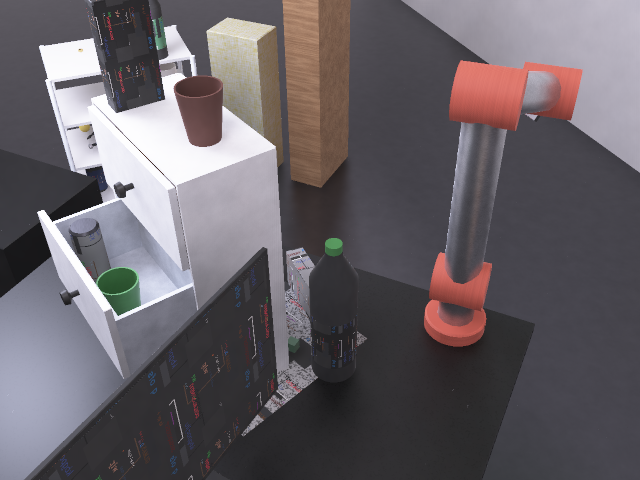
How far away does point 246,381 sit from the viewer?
1084mm

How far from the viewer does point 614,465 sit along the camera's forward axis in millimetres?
2229

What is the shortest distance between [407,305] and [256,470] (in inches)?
19.64

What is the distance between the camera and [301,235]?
318.0 centimetres

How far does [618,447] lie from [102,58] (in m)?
2.042

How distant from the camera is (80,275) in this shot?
1084mm

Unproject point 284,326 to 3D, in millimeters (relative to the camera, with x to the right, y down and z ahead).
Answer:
(-66, 162, 1285)

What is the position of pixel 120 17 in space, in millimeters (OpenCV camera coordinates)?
(-306, -342, 1055)

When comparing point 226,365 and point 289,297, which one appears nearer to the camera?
point 226,365

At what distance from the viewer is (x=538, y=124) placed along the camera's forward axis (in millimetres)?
3948

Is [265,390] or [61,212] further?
[61,212]

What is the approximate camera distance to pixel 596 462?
2239 millimetres

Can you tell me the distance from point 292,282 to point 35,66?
385.2 cm

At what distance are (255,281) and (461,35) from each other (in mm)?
4233

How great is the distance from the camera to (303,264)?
1.455m

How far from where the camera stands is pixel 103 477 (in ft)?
2.709

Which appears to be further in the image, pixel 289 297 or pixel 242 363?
pixel 289 297
